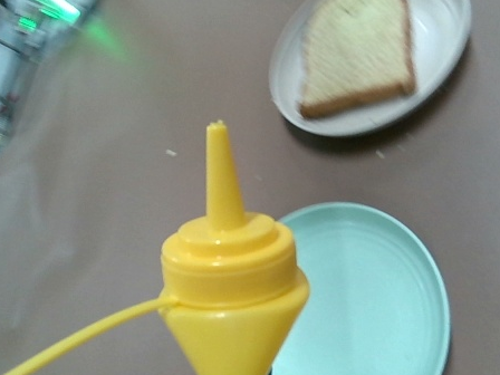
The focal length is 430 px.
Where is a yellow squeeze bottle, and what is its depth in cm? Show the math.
Position in the image: (236, 282)
Edges: (170, 331), (305, 281)
Apparent size = sqrt((305 - 170)^2 + (331 - 281)^2) = 144 px
Physical size ≈ 3.8 cm
Depth = focal length * physical size / apparent size = 430 * 3.8 / 144 = 11.3 cm
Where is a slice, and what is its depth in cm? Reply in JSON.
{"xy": [357, 39], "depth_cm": 42.4}
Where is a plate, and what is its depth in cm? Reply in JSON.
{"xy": [439, 3], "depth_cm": 40.0}
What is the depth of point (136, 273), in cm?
51.1
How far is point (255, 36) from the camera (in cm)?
54.9
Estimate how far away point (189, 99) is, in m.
0.576
